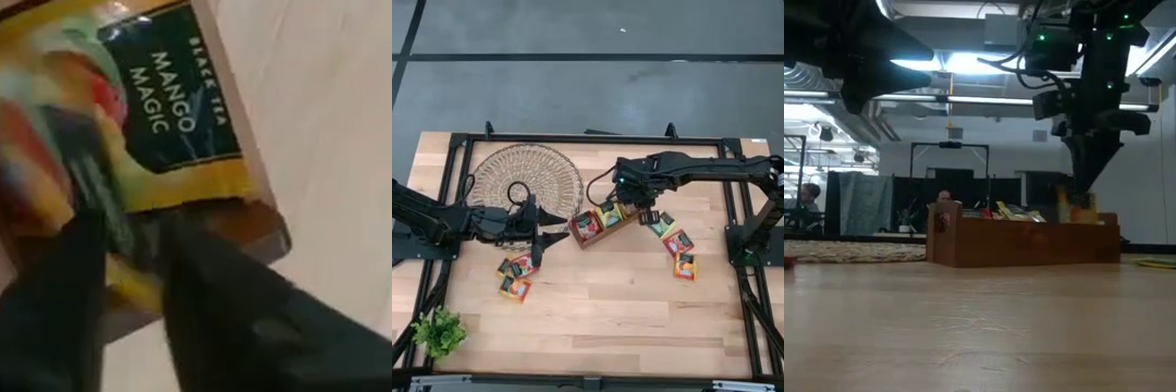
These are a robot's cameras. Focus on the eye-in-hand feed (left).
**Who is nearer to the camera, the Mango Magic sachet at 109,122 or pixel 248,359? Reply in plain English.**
Closer: pixel 248,359

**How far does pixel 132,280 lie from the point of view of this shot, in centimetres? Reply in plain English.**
The depth is 14.5 centimeters.

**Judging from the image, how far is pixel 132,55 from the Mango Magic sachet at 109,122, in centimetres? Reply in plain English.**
It's about 1.8 centimeters.

